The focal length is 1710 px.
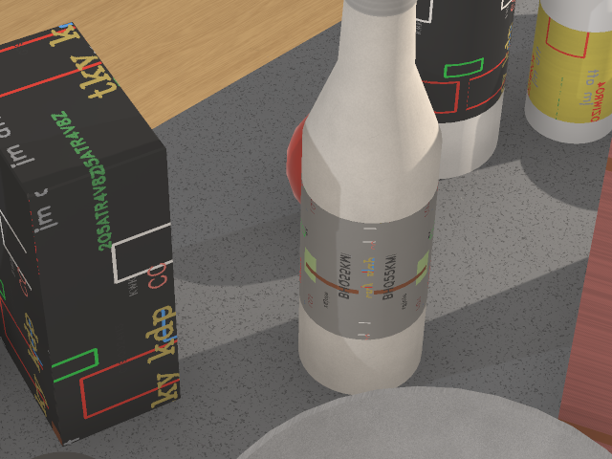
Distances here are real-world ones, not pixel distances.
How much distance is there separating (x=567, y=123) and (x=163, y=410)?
282 millimetres

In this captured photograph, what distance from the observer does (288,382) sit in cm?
81.5

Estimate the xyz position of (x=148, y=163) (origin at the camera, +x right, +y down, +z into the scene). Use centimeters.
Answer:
(-6.4, -2.7, 69.3)

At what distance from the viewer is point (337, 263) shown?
2.462 feet

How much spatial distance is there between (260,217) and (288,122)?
7.6 centimetres

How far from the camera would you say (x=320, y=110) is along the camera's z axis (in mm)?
715

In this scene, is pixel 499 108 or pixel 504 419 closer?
pixel 504 419

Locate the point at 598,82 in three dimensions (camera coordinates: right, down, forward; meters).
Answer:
(0.155, -0.078, 0.907)

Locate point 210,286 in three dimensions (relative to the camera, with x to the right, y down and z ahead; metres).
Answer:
(-0.048, 0.029, 0.858)

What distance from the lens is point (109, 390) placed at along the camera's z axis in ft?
2.543

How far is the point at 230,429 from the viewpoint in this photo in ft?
2.605

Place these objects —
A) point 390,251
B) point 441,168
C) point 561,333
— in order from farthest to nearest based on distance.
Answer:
1. point 441,168
2. point 561,333
3. point 390,251

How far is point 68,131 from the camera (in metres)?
0.699

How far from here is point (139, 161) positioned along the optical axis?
690mm

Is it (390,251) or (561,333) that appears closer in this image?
(390,251)

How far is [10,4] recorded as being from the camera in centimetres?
227.8

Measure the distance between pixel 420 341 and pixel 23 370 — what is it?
188 millimetres

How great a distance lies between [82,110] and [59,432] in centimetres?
16.0

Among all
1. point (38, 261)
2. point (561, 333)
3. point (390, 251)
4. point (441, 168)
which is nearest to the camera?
point (38, 261)

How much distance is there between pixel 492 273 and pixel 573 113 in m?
0.112

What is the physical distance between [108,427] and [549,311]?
226 mm

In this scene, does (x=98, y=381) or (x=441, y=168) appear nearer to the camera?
(x=98, y=381)

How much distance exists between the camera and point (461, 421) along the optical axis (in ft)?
2.385
